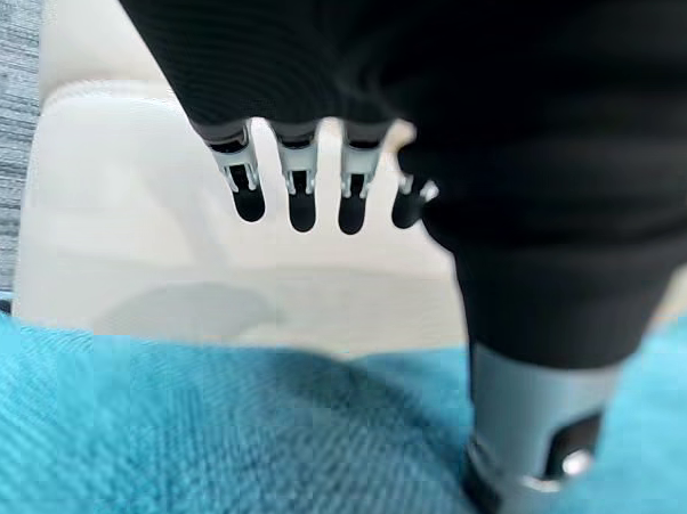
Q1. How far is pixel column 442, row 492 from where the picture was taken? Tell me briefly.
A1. The distance between the lens and pixel column 442, row 492 is 8 centimetres.

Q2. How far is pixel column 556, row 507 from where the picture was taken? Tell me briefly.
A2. The distance between the lens and pixel column 556, row 507 is 8 centimetres.

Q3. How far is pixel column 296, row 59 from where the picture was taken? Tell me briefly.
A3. The distance between the lens and pixel column 296, row 59 is 7 centimetres.

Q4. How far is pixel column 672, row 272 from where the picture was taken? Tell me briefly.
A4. The distance between the lens and pixel column 672, row 272 is 5 centimetres.

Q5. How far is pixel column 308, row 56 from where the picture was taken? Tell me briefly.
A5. The distance between the lens and pixel column 308, row 56 is 7 centimetres.

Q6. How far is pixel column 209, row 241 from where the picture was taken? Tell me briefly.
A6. The distance between the lens and pixel column 209, row 241 is 16 centimetres.

